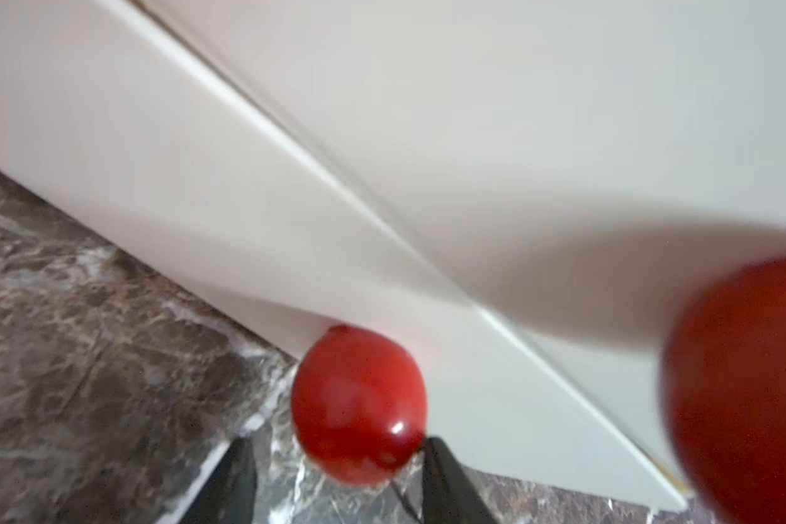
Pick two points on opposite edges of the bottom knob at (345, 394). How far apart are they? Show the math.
Real span ≈ 3.0 cm
Edges: (303, 358), (415, 454)
Span in the image = √((415 - 303)² + (454 - 358)²) = 148 px
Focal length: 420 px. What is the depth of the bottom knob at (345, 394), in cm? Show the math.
Depth = focal length · real span / span in the image = 420 · 3.0 / 148 = 8.5 cm
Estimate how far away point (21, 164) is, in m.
0.094
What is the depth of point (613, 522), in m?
0.226
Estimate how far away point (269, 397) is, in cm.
12.4
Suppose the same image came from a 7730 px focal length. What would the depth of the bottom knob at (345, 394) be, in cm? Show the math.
Depth = focal length · real span / span in the image = 7730 · 3.0 / 148 = 156.7 cm
